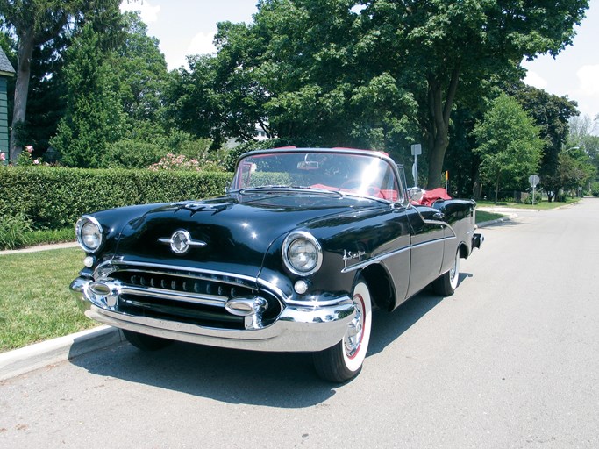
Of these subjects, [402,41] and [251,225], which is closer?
[251,225]

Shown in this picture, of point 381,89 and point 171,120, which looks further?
point 171,120

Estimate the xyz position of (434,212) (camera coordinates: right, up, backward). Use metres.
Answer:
(1.43, 0.13, -5.52)

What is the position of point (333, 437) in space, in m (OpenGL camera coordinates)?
(0.20, -1.22, -3.00)

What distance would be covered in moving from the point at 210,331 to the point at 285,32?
2022cm

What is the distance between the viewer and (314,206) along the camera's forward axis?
4.08 meters

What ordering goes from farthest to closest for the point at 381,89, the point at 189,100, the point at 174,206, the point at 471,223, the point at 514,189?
the point at 514,189
the point at 189,100
the point at 381,89
the point at 471,223
the point at 174,206

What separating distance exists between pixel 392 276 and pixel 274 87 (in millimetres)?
19944

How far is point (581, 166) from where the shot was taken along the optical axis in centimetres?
7962

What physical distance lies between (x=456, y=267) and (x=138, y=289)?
16.0ft

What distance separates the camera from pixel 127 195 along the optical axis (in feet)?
38.1

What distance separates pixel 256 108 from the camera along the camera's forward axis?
31812 millimetres

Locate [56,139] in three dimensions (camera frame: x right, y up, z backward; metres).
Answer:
(-10.34, 3.60, -22.22)

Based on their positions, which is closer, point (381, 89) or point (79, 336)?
point (79, 336)

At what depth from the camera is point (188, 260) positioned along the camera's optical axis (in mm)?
3447

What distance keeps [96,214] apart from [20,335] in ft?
4.12

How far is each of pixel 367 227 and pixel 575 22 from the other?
65.7ft

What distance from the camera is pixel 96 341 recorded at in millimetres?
4512

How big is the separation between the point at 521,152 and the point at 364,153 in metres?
36.6

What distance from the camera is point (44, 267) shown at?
294 inches

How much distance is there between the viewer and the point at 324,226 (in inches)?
138

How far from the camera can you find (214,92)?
31562 millimetres

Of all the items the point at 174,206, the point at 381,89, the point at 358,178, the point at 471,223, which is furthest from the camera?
the point at 381,89
